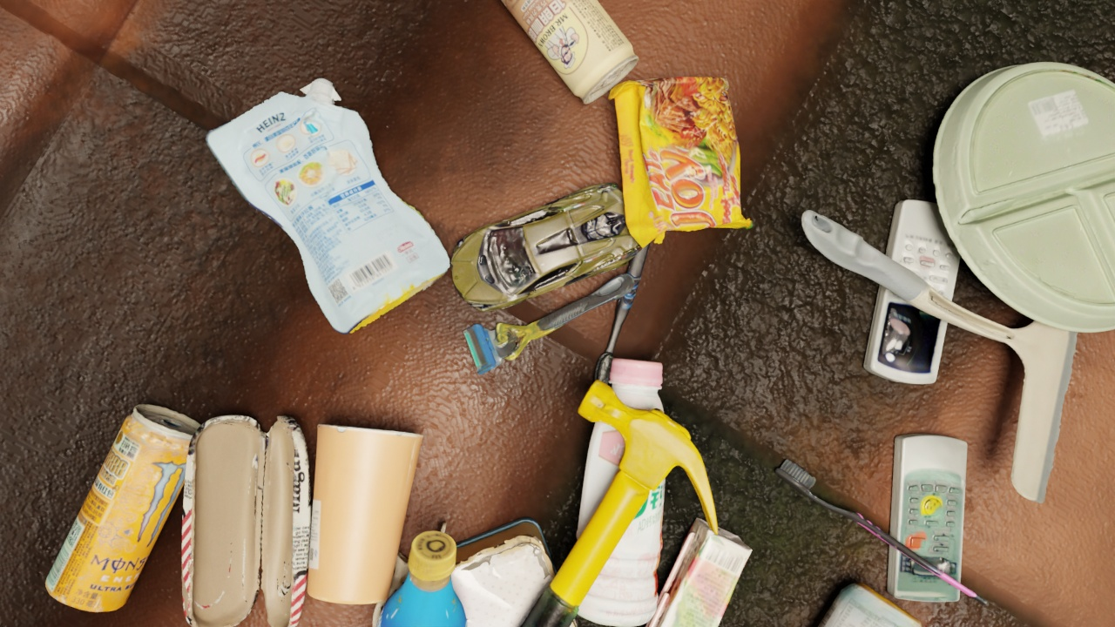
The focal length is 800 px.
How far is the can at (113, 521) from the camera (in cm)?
60.0
